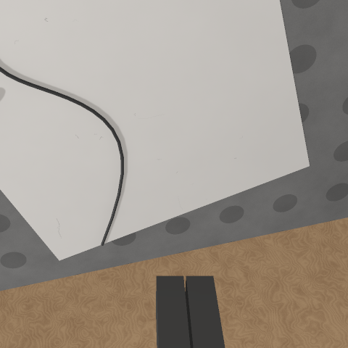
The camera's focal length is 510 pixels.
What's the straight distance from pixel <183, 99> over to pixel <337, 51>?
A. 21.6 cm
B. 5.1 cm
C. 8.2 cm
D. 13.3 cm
D. 13.3 cm

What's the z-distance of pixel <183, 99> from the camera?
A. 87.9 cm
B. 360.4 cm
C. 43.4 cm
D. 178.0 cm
C. 43.4 cm

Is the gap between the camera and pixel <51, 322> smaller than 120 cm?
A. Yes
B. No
A. Yes

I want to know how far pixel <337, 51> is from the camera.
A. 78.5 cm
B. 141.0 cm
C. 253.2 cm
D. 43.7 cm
D. 43.7 cm

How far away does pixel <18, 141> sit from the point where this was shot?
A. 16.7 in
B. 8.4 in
A. 16.7 in

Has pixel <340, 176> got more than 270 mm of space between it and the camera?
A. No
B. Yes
B. Yes

